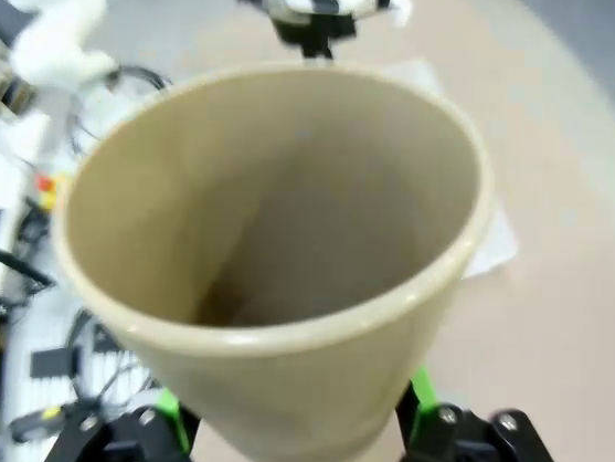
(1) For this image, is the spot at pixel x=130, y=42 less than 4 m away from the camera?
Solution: Yes
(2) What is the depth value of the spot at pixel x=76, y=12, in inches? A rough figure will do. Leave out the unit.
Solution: 23
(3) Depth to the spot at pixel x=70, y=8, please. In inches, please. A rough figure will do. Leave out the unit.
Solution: 22
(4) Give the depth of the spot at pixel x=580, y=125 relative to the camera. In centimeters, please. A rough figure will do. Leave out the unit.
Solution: 151
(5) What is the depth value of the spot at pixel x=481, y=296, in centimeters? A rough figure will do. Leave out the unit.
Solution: 41
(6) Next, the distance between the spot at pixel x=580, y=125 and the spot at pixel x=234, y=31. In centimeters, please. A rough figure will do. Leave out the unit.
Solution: 159
